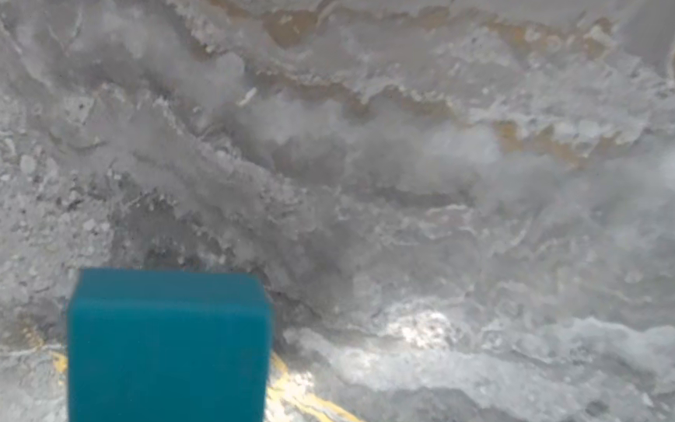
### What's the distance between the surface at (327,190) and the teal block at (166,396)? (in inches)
Around 2.5 inches, point to point.

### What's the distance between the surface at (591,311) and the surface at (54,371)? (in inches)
Around 5.0 inches, point to point.

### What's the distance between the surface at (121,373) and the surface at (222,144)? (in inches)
Around 2.3 inches, point to point.

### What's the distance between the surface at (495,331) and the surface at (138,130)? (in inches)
Around 3.7 inches, point to point.

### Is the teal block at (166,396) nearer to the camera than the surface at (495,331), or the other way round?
The teal block at (166,396) is closer to the camera.

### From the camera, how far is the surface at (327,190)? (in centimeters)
Maybe 12.5 centimeters.

